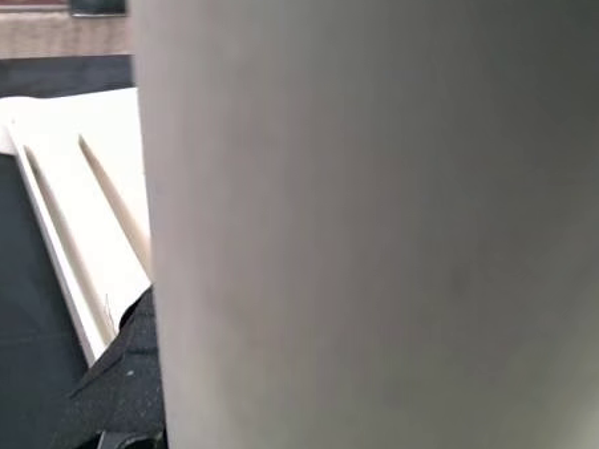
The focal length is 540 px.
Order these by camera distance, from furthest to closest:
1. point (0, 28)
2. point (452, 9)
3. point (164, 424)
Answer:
point (0, 28) → point (164, 424) → point (452, 9)

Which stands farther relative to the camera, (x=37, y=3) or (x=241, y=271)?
(x=37, y=3)

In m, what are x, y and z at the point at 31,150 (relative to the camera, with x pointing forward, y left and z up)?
(0.416, 0.215, 0.059)

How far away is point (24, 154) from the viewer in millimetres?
406

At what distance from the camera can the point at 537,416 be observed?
0.054 meters

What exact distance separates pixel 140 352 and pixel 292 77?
0.048 metres

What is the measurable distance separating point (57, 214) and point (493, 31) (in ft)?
1.163

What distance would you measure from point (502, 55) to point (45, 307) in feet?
1.042

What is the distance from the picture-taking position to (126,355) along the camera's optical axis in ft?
0.245

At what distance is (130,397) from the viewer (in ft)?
0.217

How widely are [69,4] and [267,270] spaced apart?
1.067 m

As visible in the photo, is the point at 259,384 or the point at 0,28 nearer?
the point at 259,384

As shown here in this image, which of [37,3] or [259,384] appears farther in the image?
[37,3]

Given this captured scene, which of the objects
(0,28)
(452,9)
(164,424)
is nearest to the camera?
(452,9)

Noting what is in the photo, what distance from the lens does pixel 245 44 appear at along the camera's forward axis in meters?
0.045

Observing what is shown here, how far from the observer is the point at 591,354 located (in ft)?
0.169

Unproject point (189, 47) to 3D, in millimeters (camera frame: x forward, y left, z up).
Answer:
(46, 10, 15)

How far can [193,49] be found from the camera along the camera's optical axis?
0.046m

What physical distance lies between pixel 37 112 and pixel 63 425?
0.431 m

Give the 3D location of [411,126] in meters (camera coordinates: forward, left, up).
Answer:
(0.045, -0.009, 0.008)

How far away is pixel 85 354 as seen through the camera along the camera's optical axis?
0.918 feet

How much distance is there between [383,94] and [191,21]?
0.057 feet

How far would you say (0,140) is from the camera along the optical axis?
1.462 ft
